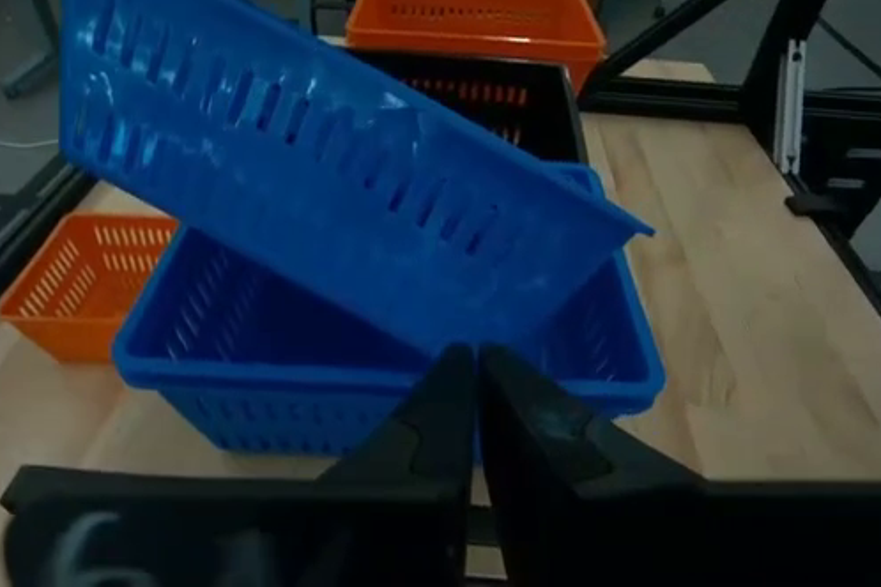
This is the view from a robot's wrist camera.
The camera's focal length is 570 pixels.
1. Measured from the gripper's fingertips, which is farther: the orange basket at (69, 296) or the blue basket at (303, 160)?
orange basket
2. To reach the black basket at (510, 94), does the blue basket at (303, 160) need to go left or right, judging by the image?
right
3. Compared with the blue basket at (303, 160), is the black basket at (510, 94) closer to the camera or farther from it?
farther
4. With the orange basket at (69, 296) as the fixed target, is the black basket at (510, 94) moved down or up in the image?
down
